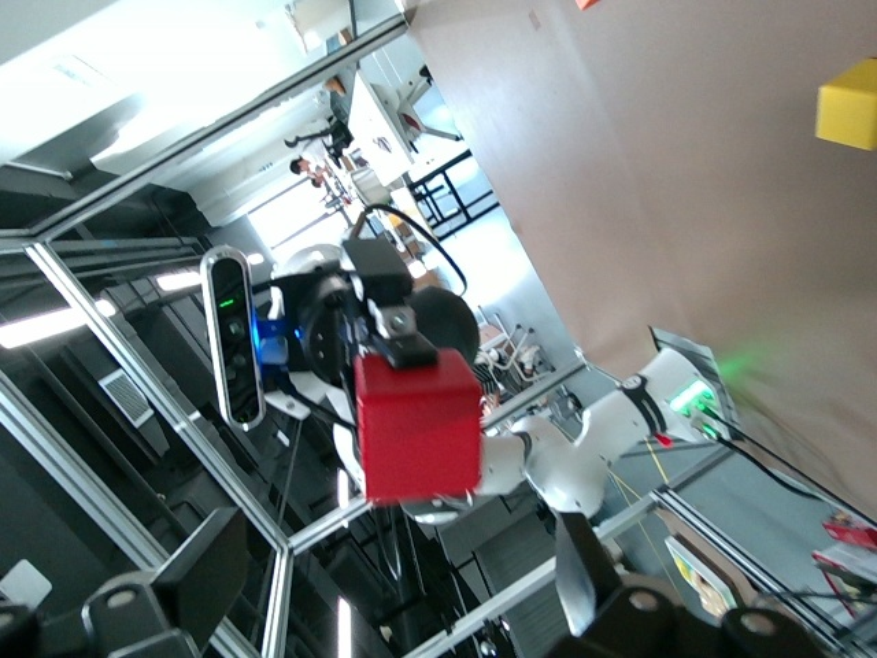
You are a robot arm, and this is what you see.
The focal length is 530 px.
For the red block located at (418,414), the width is 5 cm.
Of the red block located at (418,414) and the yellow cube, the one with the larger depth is the yellow cube.
